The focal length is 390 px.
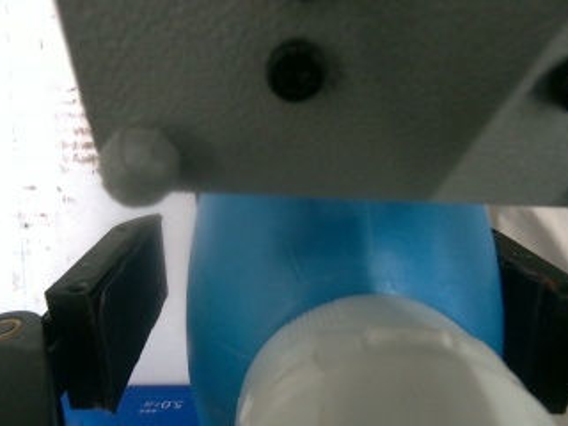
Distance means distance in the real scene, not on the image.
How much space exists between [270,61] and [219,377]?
60 millimetres

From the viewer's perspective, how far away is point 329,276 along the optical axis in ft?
0.23

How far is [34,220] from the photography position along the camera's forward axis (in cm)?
30.5

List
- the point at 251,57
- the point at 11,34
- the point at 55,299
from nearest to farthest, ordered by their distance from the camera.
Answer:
the point at 251,57, the point at 55,299, the point at 11,34

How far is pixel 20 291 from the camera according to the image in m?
0.31

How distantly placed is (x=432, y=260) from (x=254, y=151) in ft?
0.14

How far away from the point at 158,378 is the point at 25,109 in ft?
0.83

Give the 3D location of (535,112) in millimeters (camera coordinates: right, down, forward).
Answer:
(29, -12, 46)

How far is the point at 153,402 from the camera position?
12.43 inches

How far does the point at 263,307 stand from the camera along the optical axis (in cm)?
7.1

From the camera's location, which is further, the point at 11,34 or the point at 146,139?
the point at 11,34

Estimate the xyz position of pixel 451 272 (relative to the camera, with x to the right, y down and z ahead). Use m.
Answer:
(0.031, 0.011, 0.074)

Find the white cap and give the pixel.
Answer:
(382, 373)

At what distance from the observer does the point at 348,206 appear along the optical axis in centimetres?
7.1

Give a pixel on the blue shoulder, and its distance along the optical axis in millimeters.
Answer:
[311, 258], 70 millimeters

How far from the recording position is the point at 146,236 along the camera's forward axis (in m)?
0.09

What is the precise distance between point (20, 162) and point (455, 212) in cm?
33.3

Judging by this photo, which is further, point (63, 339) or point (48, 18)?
point (48, 18)

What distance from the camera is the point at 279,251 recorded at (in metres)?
0.07
